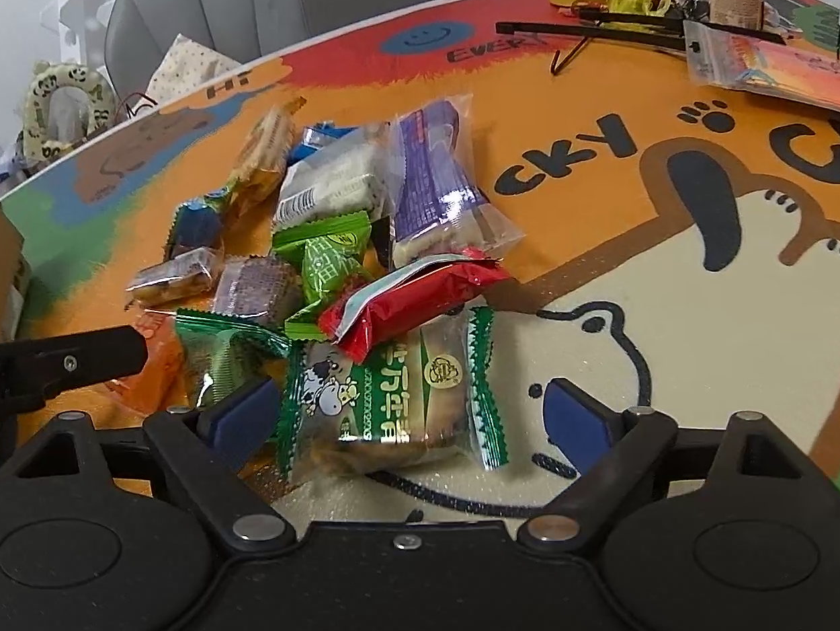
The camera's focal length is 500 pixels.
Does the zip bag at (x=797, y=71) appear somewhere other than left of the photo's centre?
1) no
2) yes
2
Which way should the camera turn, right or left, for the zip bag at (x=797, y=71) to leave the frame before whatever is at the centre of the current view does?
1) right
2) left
2
